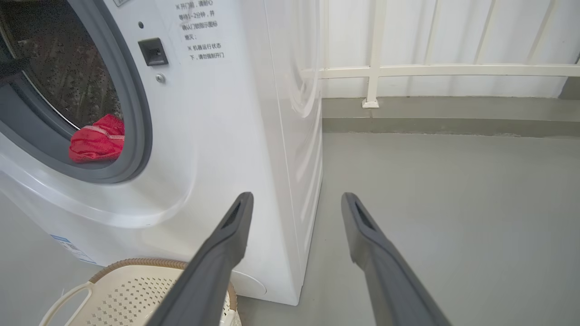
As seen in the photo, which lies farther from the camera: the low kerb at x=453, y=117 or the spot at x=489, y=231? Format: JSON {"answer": "low kerb at x=453, y=117"}
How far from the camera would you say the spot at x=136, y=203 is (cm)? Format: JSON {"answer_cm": 34.6}
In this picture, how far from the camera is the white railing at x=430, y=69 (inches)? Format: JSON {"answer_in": 32.8}
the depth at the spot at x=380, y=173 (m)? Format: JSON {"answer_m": 0.719}
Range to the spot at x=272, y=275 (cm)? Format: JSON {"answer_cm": 35.4}
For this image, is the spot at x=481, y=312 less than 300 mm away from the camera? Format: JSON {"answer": false}
